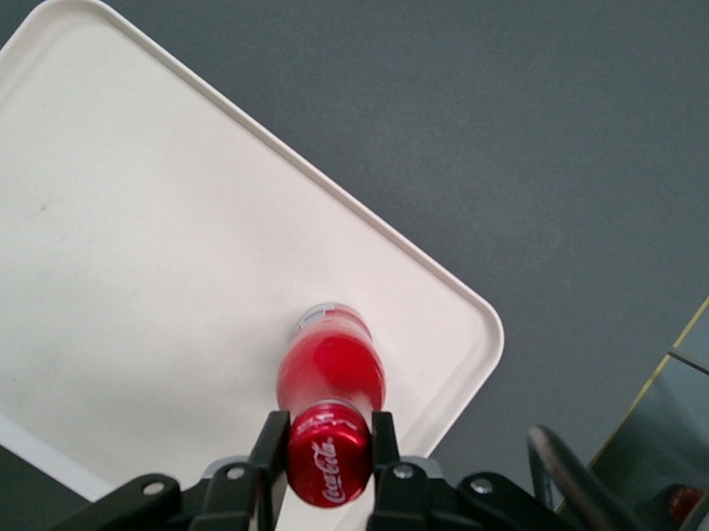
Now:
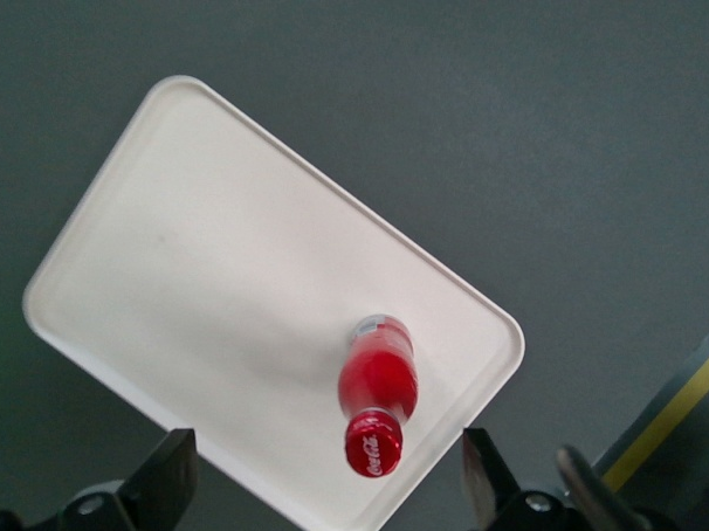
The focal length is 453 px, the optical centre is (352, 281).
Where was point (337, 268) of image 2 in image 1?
[280, 246]
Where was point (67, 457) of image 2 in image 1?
out of view
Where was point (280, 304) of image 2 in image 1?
[205, 292]
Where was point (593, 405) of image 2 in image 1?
[578, 407]
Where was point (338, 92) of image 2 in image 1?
[282, 32]
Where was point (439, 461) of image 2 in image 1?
hidden
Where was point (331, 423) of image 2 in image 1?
hidden
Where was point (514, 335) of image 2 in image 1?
[491, 325]
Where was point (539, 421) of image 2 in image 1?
[521, 429]
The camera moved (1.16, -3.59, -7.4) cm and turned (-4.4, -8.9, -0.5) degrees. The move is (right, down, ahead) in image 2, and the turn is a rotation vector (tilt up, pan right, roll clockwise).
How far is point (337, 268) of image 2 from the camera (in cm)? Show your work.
Same point in image 1: (280, 246)
Lens distortion: small
Without the rotation = (280, 246) rotated by (4.4, 8.9, 0.5) degrees = (351, 211)
Shift in y = 211 - 268 = -57 px
Pixels from centre = 211 - 281 = -70 px
Depth = (focal length * move down - pixels from centre * move ahead) / shift = (453 * (-3.59) - (-70) * (-7.4)) / (-57) = (-1626.27 - 518) / (-57) = -2144.27 / (-57) = 37.6 cm
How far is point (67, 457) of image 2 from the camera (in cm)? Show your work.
Same point in image 1: out of view, so can't triangulate
Depth ≈ 41.0 cm
